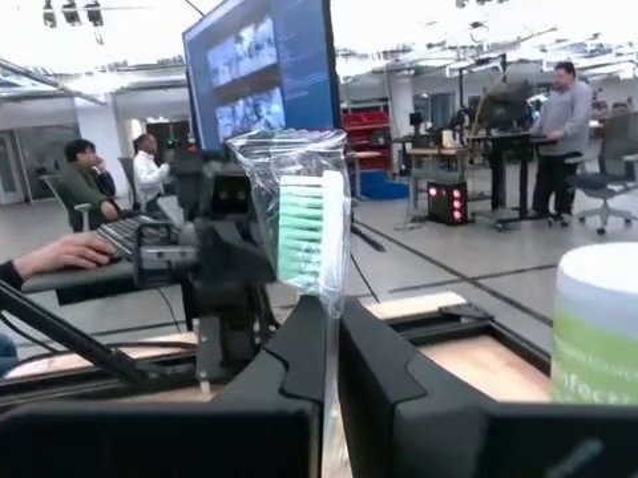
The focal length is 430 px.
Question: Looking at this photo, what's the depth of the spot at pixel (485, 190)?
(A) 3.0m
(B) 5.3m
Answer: B

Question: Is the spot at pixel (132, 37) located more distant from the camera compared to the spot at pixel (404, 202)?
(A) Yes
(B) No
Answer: B

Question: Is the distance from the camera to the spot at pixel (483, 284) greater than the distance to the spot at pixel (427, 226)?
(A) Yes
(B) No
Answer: B

